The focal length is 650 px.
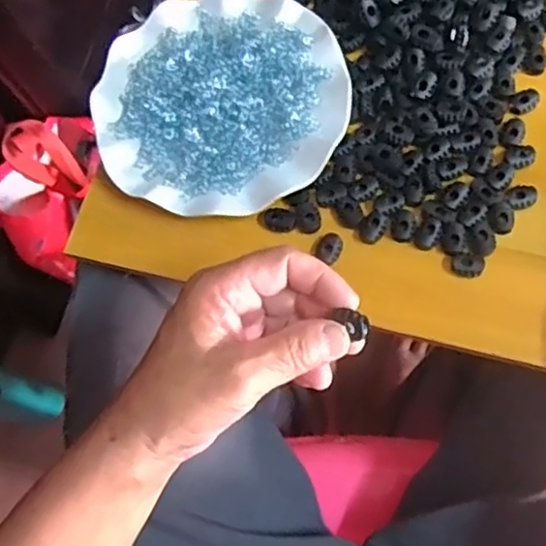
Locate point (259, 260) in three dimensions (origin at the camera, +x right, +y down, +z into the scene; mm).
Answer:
(-6, -7, 337)

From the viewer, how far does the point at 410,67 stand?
1.539 feet

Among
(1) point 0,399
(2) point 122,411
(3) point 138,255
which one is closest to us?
(2) point 122,411

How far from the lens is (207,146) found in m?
0.467

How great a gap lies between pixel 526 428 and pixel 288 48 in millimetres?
328

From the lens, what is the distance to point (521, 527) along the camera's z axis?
1.462 feet

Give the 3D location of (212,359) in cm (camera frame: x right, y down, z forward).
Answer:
(-2.8, 4.1, 31.7)

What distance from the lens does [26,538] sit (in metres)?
0.329

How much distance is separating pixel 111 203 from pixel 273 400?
309 millimetres

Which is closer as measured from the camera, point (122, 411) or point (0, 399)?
point (122, 411)

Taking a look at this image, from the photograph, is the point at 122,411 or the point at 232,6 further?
the point at 232,6

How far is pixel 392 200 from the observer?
1.476 feet

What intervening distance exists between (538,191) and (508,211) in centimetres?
2.7

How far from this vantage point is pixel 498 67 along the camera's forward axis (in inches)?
18.43

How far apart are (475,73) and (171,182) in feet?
0.770

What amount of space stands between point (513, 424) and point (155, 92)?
35.8cm

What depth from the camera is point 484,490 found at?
468mm

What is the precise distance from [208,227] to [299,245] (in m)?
0.065

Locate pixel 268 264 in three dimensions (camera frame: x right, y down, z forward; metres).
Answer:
(-0.001, -0.005, 0.335)

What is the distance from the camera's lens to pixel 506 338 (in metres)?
0.422

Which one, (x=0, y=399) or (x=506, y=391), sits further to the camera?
(x=0, y=399)

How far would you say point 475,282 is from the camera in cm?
43.1

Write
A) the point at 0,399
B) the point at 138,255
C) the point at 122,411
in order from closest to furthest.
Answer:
1. the point at 122,411
2. the point at 138,255
3. the point at 0,399
